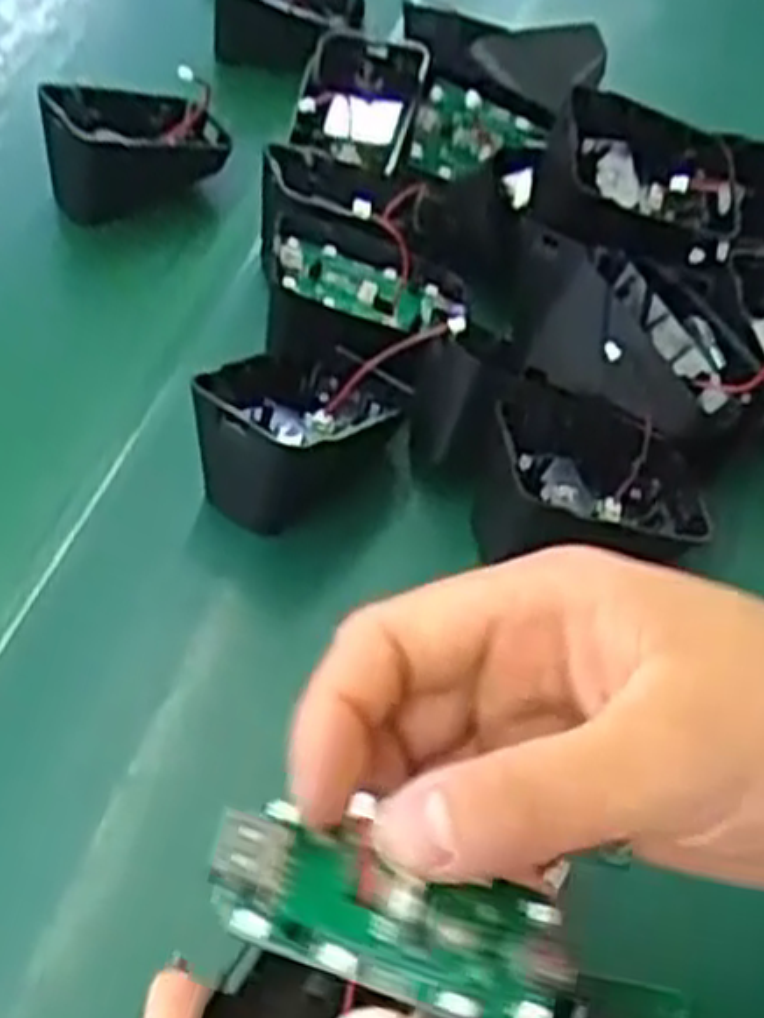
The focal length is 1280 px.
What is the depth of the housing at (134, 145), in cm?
50.9
